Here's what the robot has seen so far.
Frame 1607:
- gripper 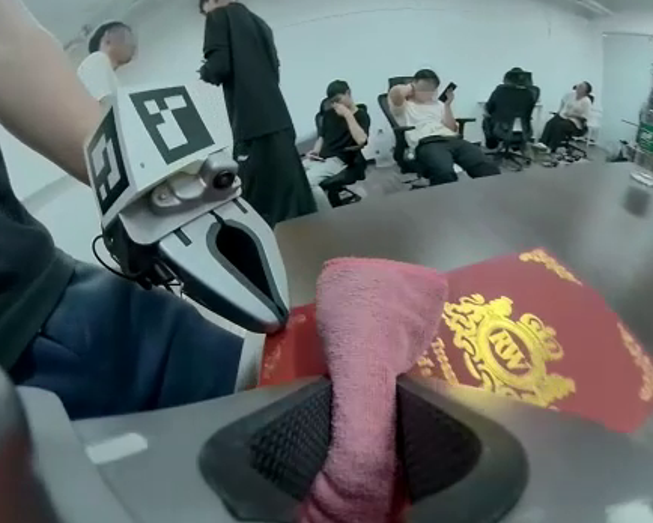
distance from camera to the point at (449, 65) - 2.130 m
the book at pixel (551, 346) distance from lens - 0.099 m
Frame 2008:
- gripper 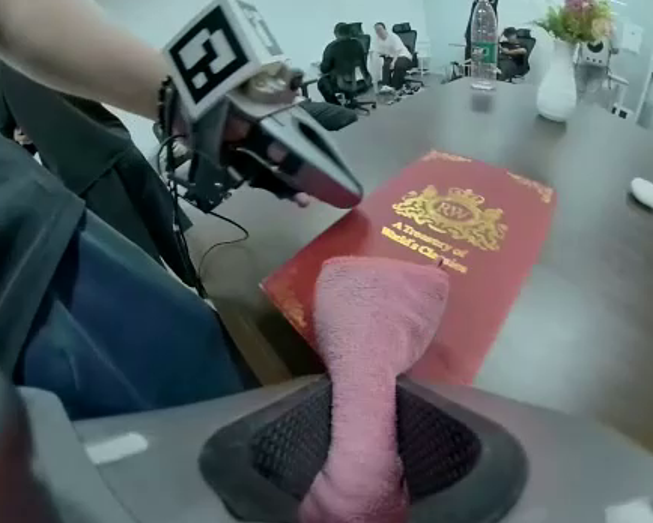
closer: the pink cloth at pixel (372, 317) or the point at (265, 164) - The pink cloth at pixel (372, 317)
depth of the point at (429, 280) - 0.111 m
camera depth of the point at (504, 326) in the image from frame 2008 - 0.148 m
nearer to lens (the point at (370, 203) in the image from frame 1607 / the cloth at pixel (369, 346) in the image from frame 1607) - The cloth at pixel (369, 346) in the image from frame 1607
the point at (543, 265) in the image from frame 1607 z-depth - 0.146 m
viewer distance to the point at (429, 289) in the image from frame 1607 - 0.110 m
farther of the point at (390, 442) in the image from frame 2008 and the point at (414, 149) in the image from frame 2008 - The point at (414, 149) in the image from frame 2008
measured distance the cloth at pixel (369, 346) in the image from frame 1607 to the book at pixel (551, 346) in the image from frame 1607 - 0.126 m
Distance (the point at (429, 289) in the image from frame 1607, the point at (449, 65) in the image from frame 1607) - 3.594 m
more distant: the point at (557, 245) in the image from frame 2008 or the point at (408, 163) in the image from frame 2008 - The point at (408, 163) in the image from frame 2008
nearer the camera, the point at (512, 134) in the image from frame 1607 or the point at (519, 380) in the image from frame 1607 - The point at (519, 380) in the image from frame 1607
